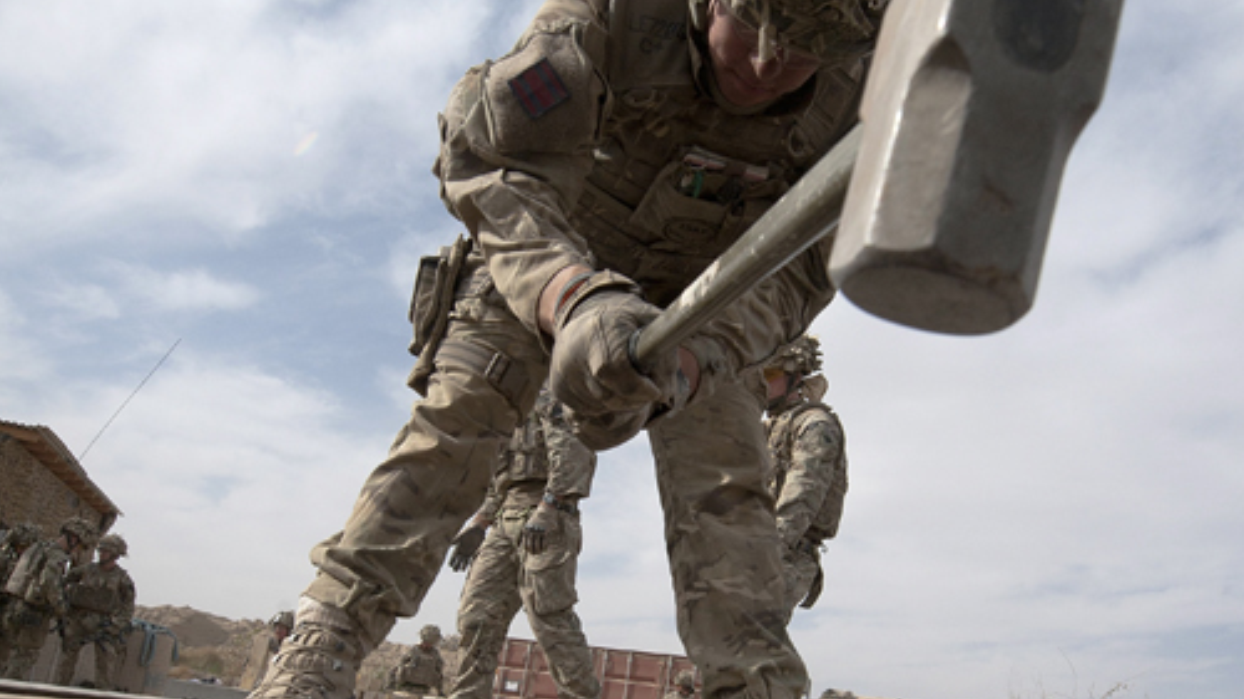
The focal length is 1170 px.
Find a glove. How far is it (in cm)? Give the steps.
Location: (610, 369)
Edges: (595, 292), (625, 441)
Span in the image = sqrt((625 - 595)**2 + (441 - 292)**2) = 152 px
Actual span ~ 15.3 cm
Distance from the camera = focal length * actual span / span in the image = 1170 * 15.3 / 152 = 117.8 cm
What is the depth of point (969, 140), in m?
0.709
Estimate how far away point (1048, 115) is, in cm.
72.3
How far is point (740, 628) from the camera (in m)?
1.506
